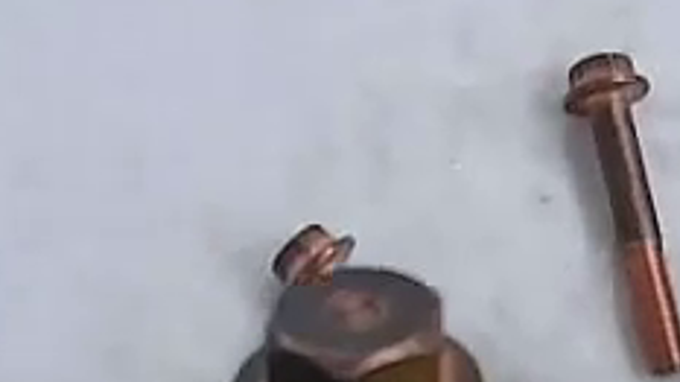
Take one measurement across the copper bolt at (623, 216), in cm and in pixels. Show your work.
Actual span: about 7.9 cm
Edge pixels: (600, 53), (645, 365)
Span in the image = sqrt((645 - 600)^2 + (365 - 53)^2) = 315 px
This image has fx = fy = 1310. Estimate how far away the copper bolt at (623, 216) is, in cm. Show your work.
Depth = focal length * actual span / span in the image = 1310 * 7.9 / 315 = 32.9 cm
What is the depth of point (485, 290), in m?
0.316
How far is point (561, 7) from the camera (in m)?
0.348
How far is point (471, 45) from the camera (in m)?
0.342
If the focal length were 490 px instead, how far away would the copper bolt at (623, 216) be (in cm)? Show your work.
Depth = focal length * actual span / span in the image = 490 * 7.9 / 315 = 12.3 cm
